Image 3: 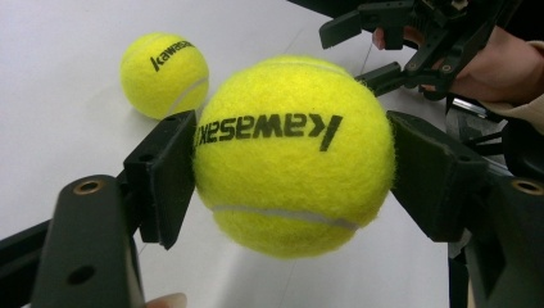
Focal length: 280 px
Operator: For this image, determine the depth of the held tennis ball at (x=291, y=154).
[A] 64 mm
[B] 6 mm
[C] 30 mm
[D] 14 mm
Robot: A
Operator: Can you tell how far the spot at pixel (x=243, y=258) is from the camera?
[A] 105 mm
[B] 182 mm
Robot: B
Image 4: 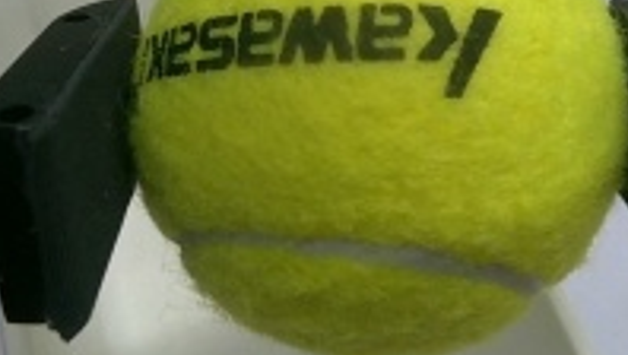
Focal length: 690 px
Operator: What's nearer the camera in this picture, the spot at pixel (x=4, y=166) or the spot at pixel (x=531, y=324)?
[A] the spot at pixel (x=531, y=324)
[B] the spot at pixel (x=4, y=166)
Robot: B
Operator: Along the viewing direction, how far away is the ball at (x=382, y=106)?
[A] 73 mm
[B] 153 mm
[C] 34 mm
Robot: A
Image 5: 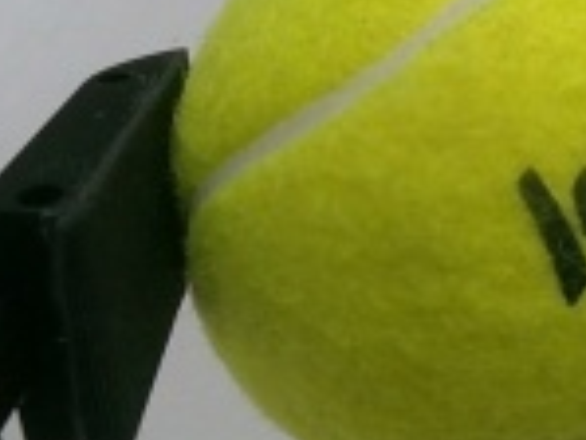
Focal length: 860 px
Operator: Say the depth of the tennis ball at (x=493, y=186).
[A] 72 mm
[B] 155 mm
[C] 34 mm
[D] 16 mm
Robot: A
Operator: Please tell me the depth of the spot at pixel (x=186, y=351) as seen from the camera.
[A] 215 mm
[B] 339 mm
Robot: A
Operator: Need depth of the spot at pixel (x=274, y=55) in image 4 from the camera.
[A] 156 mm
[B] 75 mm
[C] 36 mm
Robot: B
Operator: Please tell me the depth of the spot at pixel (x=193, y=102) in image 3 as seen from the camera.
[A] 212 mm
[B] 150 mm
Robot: A
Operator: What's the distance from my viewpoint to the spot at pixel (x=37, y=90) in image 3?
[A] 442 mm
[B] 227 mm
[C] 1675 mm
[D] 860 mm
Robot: B
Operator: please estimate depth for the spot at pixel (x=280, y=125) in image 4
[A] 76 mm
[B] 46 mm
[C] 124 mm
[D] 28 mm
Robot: A
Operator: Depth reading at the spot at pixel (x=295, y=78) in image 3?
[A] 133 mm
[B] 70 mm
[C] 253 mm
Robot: B
